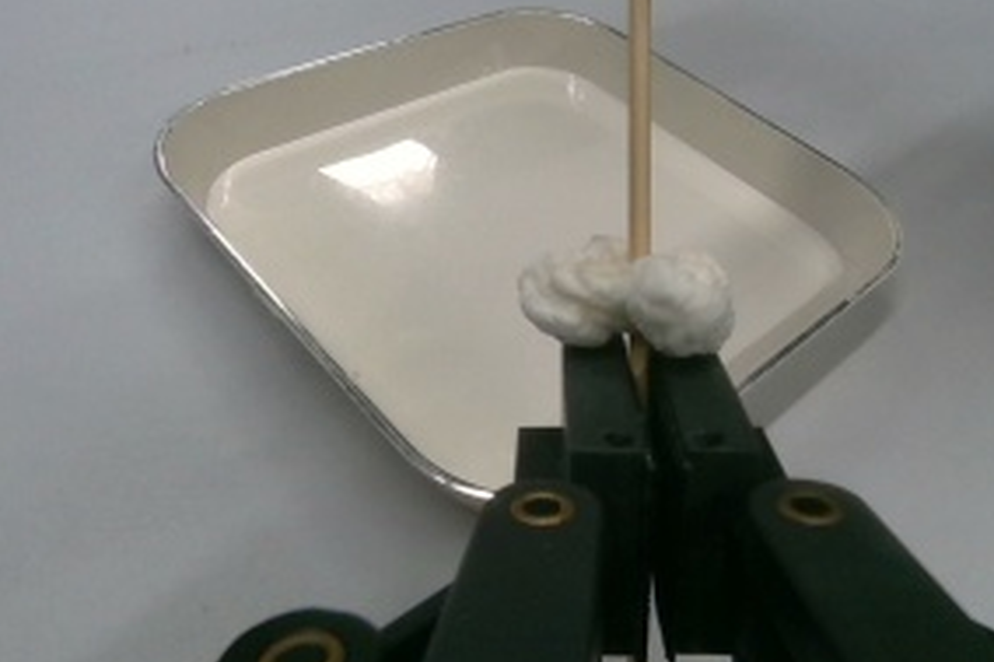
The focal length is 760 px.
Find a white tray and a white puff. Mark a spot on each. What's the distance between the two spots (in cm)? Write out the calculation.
White tray: at (386, 173), depth ≈ 21.2 cm
White puff: at (680, 306), depth ≈ 7.7 cm
Gap in the image plane ≈ 7.4 cm
Depth gap = 21.2 - 7.7 = 13.5 cm
Straight-line distance = √(gap in the image plane² + depth gap²) = √(7.4² + 13.5²) = 15.4 cm
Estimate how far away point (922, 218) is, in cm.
23.6
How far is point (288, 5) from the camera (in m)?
0.273
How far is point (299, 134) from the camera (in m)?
0.216
